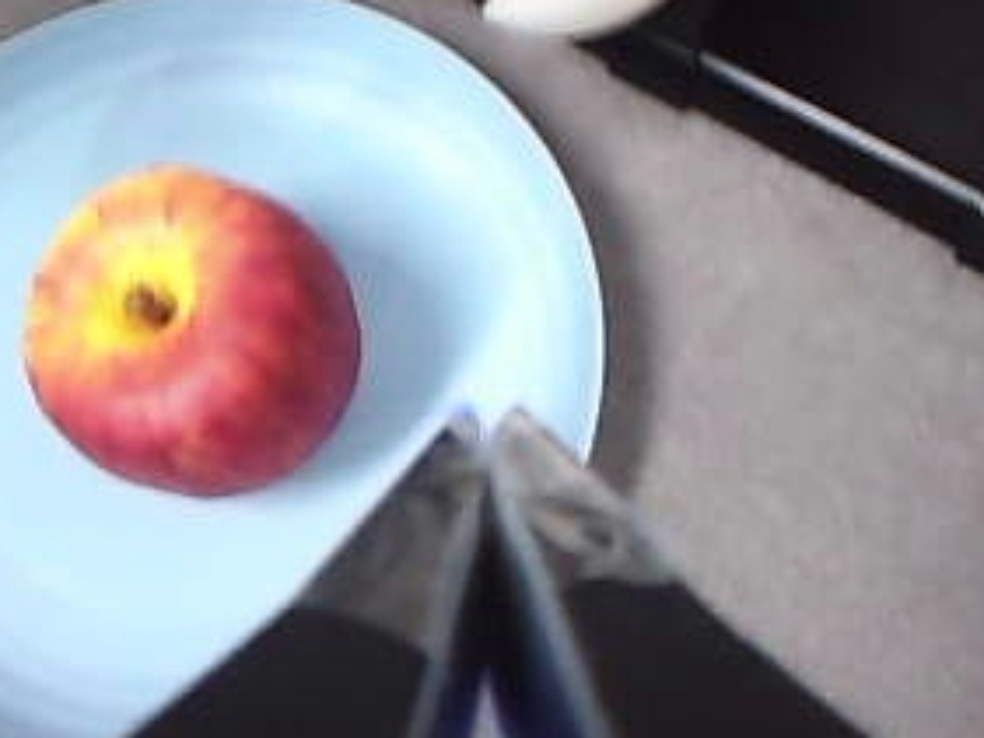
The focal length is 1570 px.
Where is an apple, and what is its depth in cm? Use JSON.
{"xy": [194, 334], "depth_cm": 32.0}
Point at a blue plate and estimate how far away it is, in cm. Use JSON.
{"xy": [8, 599], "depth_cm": 35.9}
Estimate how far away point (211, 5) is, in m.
0.409
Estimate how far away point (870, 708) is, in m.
0.339
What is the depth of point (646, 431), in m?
0.371
